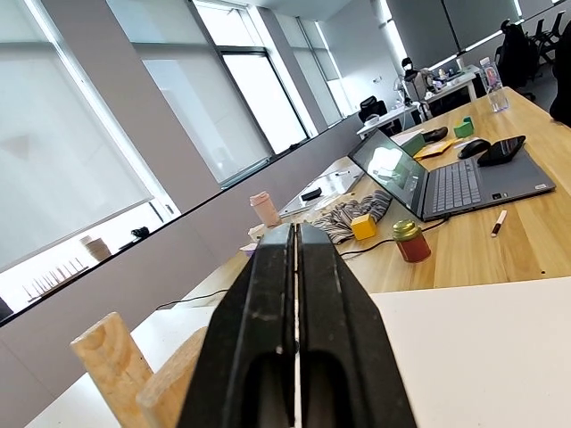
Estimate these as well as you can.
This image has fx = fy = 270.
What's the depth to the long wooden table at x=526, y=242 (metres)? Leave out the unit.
0.433
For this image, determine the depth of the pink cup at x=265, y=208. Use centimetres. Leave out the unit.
117.0
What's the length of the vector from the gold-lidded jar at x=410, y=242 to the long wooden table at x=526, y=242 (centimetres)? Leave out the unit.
17.1
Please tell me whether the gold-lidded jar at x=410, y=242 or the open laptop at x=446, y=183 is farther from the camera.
open laptop
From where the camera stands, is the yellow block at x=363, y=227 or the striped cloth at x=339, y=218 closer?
yellow block
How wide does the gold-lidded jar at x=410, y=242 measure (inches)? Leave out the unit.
2.0
